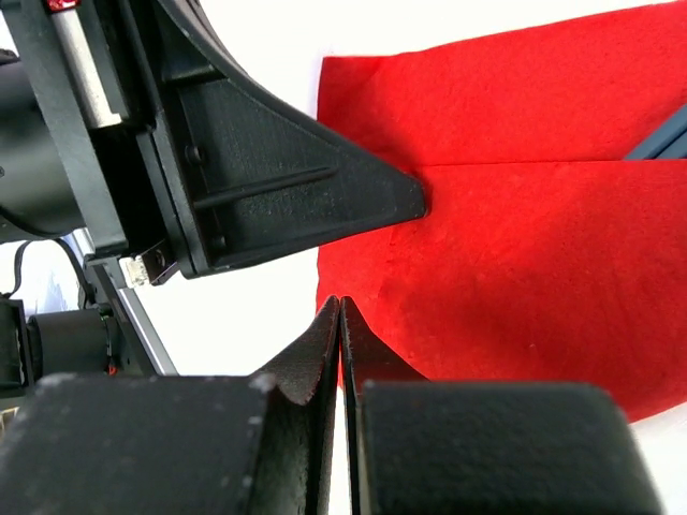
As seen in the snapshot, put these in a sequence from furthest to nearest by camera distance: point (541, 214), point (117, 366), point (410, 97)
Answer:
point (117, 366), point (410, 97), point (541, 214)

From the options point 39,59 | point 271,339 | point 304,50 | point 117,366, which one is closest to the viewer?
point 39,59

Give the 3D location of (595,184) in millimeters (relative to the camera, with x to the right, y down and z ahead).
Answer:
(70, -20, 117)

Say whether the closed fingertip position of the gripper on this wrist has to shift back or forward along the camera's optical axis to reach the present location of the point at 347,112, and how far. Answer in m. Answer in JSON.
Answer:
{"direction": "forward", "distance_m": 0.031}

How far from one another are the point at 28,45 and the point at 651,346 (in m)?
0.17

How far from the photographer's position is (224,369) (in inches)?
10.60

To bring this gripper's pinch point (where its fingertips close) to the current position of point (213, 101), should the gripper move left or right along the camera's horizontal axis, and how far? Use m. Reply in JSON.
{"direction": "left", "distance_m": 0.039}

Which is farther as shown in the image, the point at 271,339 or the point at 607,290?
the point at 271,339

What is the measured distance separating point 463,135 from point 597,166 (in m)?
0.04

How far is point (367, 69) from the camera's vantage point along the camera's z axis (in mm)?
170

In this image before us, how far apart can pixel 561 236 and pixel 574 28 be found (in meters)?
0.06

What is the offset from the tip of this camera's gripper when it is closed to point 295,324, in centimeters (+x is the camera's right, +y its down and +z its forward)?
(-2.3, 1.7, 6.7)

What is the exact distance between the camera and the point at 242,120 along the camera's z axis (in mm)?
134

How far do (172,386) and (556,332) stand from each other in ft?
0.38

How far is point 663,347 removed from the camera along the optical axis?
10.5 centimetres

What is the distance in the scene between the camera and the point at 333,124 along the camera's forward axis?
18.7cm

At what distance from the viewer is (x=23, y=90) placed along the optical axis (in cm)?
12.0

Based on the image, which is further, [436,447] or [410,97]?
[410,97]

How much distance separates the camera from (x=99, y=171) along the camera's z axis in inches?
4.47

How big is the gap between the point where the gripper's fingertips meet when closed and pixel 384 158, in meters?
0.06

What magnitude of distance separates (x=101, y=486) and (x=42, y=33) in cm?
12.0

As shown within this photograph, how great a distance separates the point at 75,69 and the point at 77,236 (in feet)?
1.40

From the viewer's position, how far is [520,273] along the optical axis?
0.420ft

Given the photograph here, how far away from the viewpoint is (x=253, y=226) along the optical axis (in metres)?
0.14

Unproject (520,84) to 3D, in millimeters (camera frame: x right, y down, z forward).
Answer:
(55, -54, 130)

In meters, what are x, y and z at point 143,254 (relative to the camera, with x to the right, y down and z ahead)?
(-0.058, -0.001, 0.121)

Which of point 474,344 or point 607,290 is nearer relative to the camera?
point 607,290
